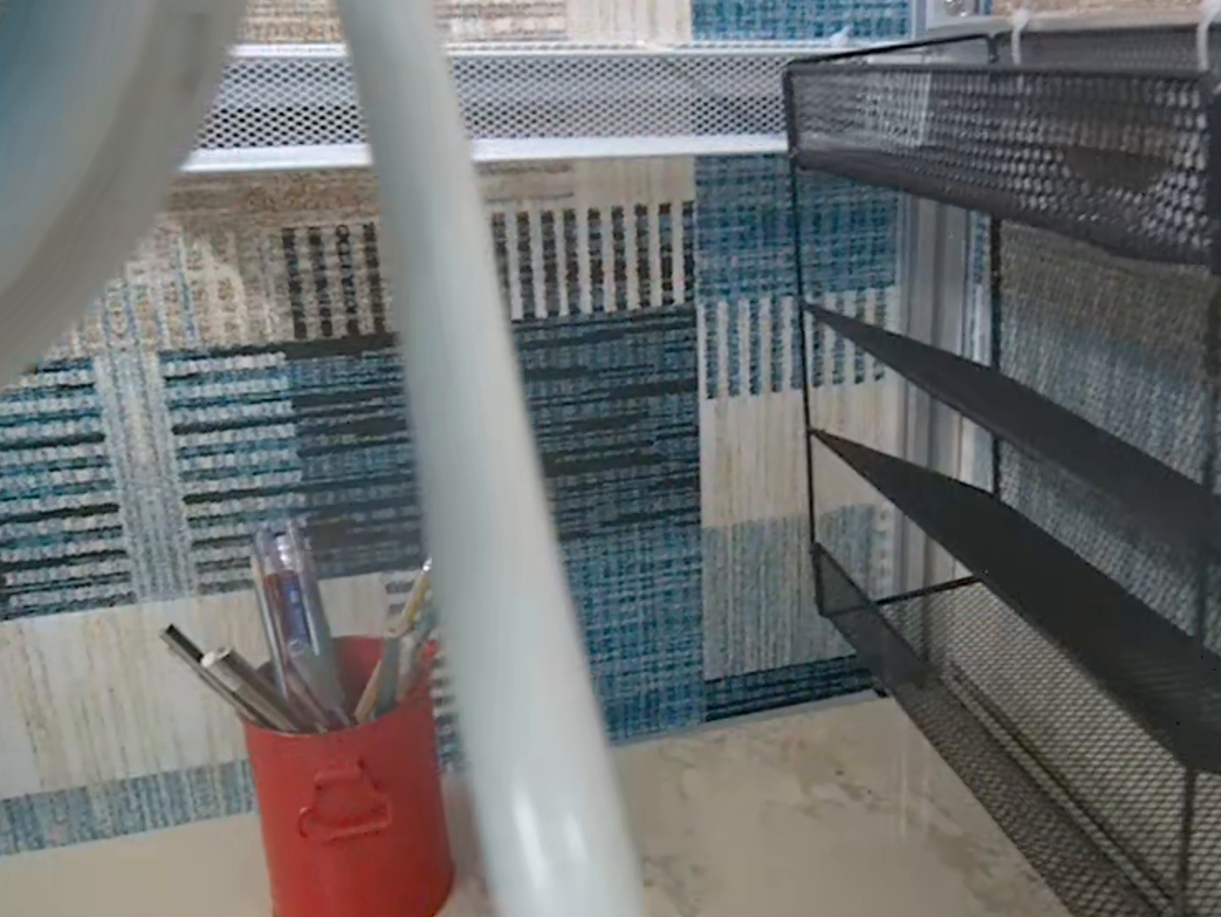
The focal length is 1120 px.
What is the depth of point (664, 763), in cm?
68.7
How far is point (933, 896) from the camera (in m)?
0.571
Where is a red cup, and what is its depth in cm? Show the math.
Location: (349, 790)
Edge pixels: (262, 833), (442, 806)
Size in pixels = √((442 − 262)² + (833 − 806)²) = 182 px
True size ≈ 8.4 cm
Distance = focal length × true size ÷ size in pixels = 1120 × 8.4 ÷ 182 = 51.7 cm
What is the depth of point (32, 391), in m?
0.632
